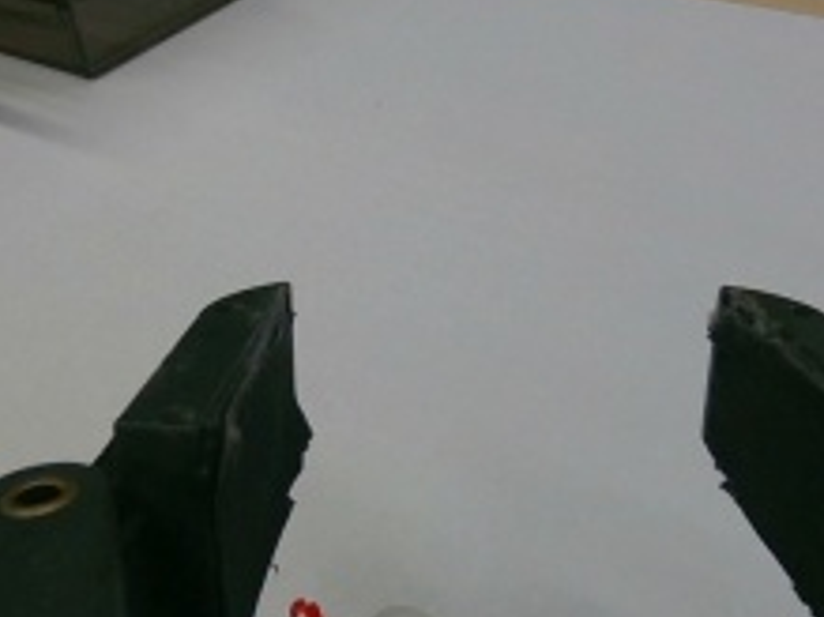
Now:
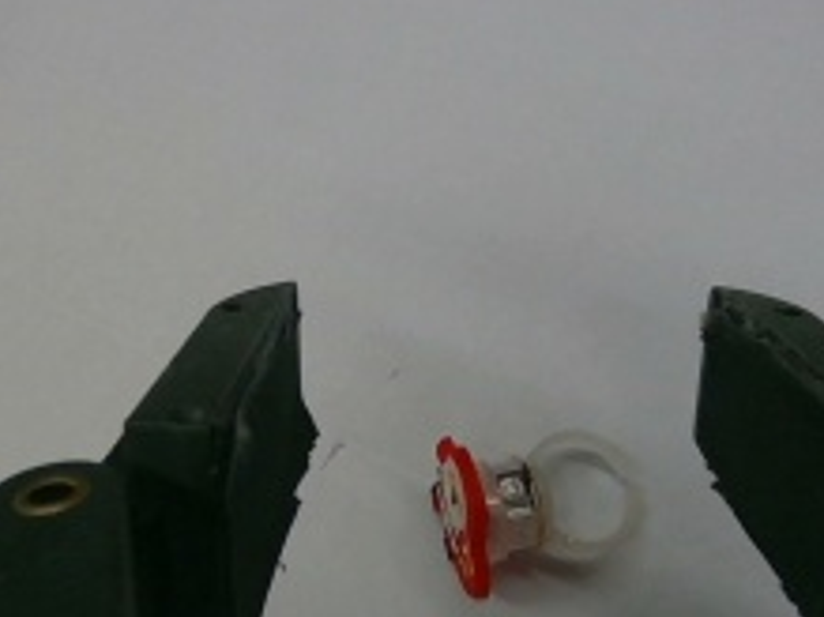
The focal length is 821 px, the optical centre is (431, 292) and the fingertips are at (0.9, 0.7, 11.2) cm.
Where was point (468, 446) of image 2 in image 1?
[320, 605]
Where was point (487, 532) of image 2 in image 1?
out of view
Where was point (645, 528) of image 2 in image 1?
out of view
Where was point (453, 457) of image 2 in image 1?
[305, 613]
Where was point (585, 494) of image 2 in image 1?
out of view
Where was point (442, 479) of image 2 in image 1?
out of view
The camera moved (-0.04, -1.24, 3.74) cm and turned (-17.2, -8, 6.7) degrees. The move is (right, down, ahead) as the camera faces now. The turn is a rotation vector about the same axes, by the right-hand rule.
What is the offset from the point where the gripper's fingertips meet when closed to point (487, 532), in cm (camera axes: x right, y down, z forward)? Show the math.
In image 1: out of view, so can't triangulate
Depth by eye: about 12.3 cm
Right of the camera = (x - centre x) * depth / focal length = (487 - 431) * 12.3 / 821 = 0.8 cm
Down from the camera = (y - centre y) * depth / focal length = (532 - 292) * 12.3 / 821 = 3.6 cm
From the fingertips = (right, down, depth) - fingertips = (0.8, 3.6, 12.3) - (0.9, 0.7, 11.2) = (-0.1, 2.9, 1.1) cm
Between the fingers? no
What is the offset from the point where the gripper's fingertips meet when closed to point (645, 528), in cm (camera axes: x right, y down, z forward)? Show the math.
In image 1: out of view, so can't triangulate
Depth by eye: about 13.3 cm
Right of the camera = (x - centre x) * depth / focal length = (645 - 431) * 13.3 / 821 = 3.5 cm
Down from the camera = (y - centre y) * depth / focal length = (528 - 292) * 13.3 / 821 = 3.8 cm
From the fingertips = (right, down, depth) - fingertips = (3.5, 3.8, 13.3) - (0.9, 0.7, 11.2) = (2.6, 3.1, 2.1) cm
Between the fingers? no
